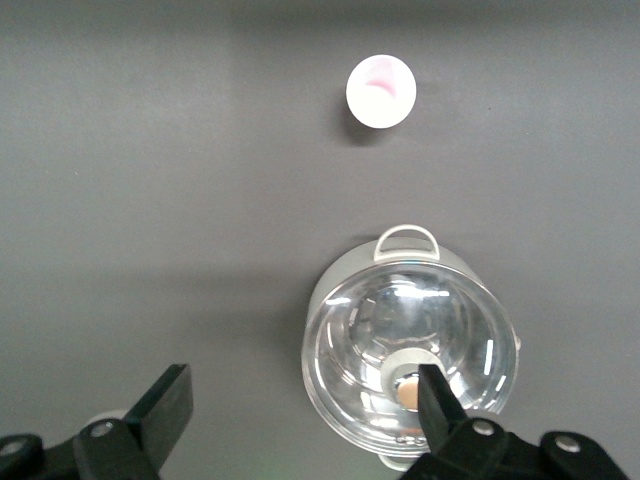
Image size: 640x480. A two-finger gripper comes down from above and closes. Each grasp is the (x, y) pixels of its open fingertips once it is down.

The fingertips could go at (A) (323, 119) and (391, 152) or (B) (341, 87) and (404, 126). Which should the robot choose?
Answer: B

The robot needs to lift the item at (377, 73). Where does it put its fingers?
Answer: [[345, 78], [411, 115]]

